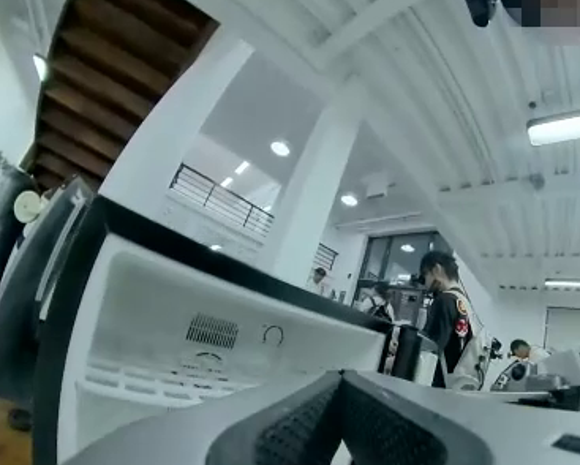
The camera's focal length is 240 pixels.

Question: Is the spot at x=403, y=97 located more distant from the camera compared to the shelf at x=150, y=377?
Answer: yes

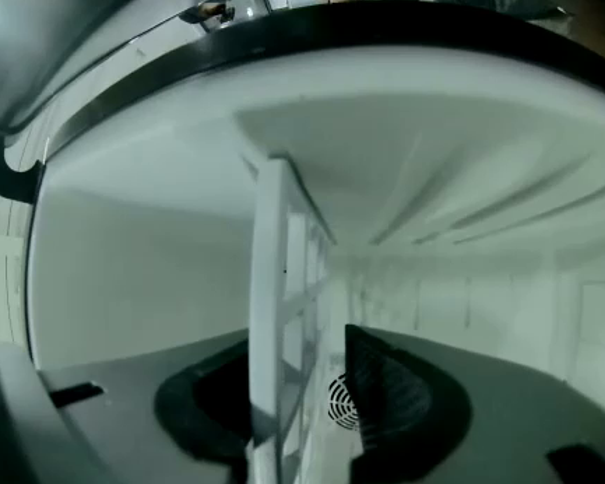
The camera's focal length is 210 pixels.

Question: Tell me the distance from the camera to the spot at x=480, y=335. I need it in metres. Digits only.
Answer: 0.20

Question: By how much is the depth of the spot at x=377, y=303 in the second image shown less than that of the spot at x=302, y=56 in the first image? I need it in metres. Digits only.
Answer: 1.22

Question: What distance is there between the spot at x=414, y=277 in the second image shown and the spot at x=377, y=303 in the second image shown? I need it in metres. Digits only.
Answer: 0.05

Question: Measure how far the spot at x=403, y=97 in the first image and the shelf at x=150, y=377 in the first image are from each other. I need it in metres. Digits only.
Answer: 2.19

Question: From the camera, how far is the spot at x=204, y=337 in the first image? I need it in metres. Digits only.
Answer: 0.39

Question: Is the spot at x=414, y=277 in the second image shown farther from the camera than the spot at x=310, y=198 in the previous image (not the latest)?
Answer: no

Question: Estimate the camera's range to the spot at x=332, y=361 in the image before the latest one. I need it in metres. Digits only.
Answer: 0.39

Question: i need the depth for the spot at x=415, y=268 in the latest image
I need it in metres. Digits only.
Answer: 0.23

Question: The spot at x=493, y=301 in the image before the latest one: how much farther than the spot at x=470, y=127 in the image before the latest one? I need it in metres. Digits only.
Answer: 1.41

